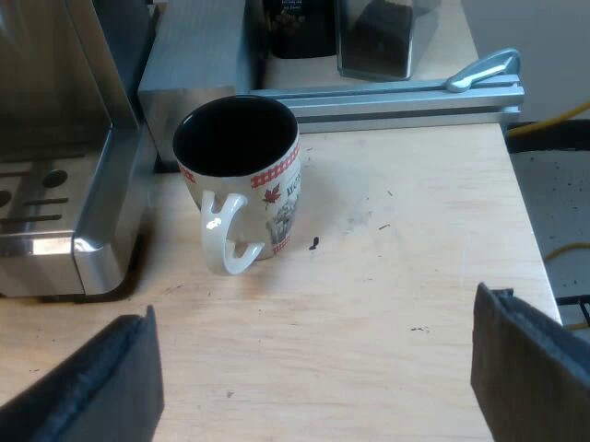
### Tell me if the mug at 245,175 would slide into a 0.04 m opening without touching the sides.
no

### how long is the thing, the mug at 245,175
I make the mug at 245,175 about 0.119 m.

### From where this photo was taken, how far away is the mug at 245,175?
Maybe 0.342 m.

